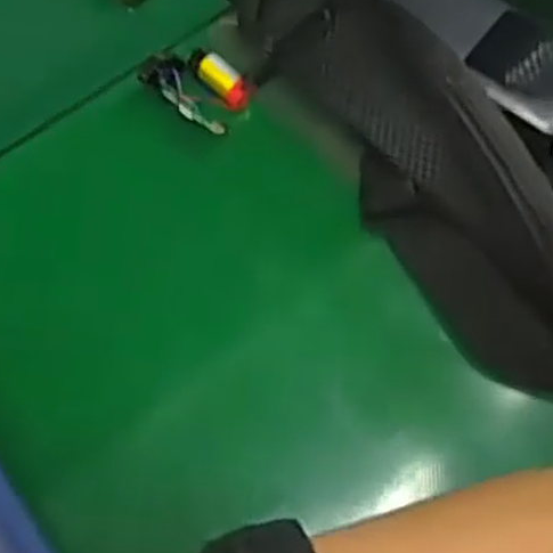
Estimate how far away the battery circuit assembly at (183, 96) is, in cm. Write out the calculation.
Edge pixels: (148, 59), (227, 131)
Actual size ≈ 5.5 cm
Size in pixels = √((227 - 148)² + (131 - 59)²) = 107 px
Focal length ≈ 850 px
Distance = focal length × actual size / size in pixels = 850 × 5.5 / 107 = 43.7 cm
